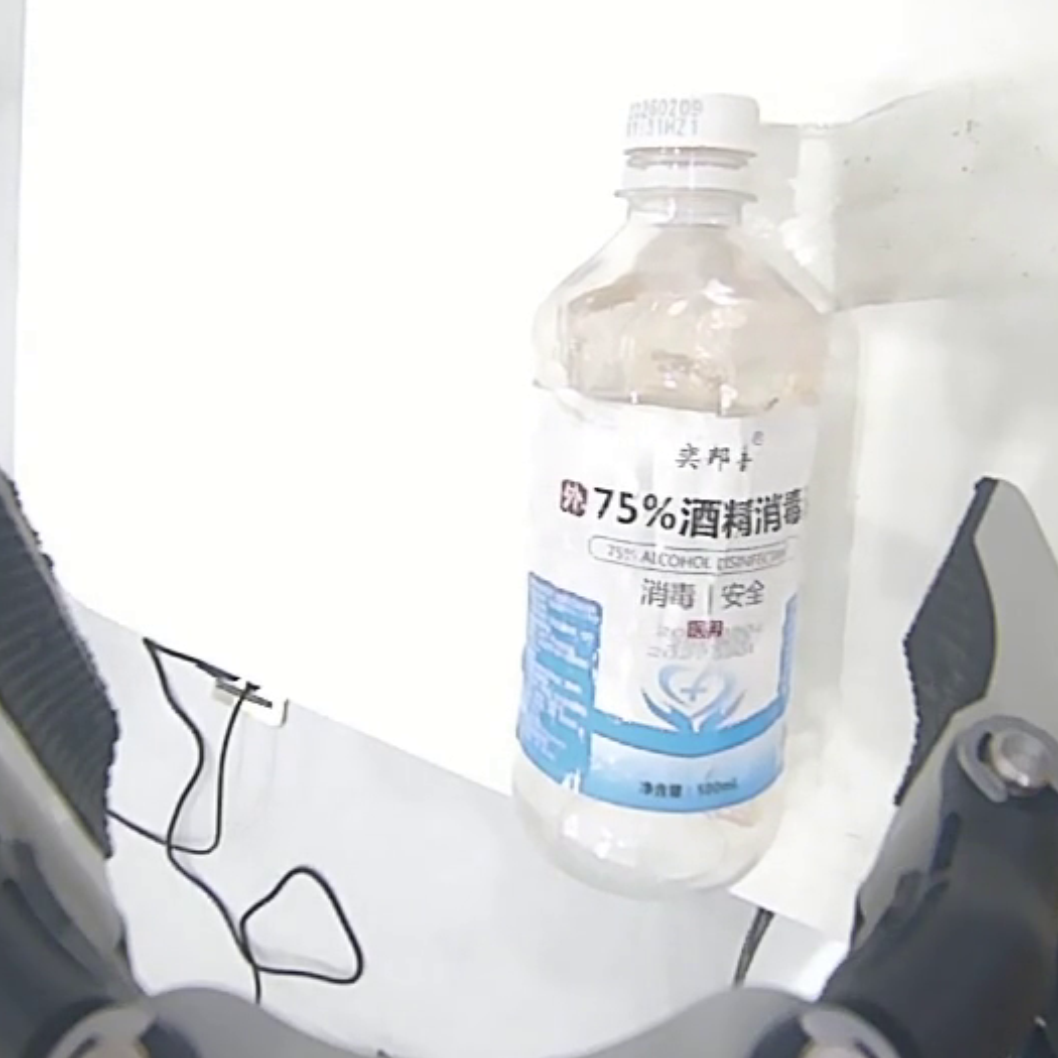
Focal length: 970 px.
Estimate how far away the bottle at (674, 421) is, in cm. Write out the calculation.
Actual span ≈ 17.3 cm
Edges: (651, 890), (691, 97)
Span in pixels = √((691 - 651)² + (890 - 97)²) = 794 px
Depth = focal length × actual span / span in pixels = 970 × 17.3 / 794 = 21.1 cm
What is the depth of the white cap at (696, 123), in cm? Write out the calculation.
Actual span ≈ 2.7 cm
Edges: (628, 120), (758, 126)
Span in pixels = √((758 - 628)² + (126 - 120)²) = 130 px
Depth = focal length × actual span / span in pixels = 970 × 2.7 / 130 = 20.1 cm
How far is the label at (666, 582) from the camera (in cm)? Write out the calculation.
Actual span ≈ 8.9 cm
Edges: (655, 810), (675, 410)
Span in pixels = √((675 - 655)² + (810 - 410)²) = 400 px
Depth = focal length × actual span / span in pixels = 970 × 8.9 / 400 = 21.6 cm
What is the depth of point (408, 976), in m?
1.154
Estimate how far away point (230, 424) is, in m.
0.321
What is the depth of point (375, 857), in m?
1.137
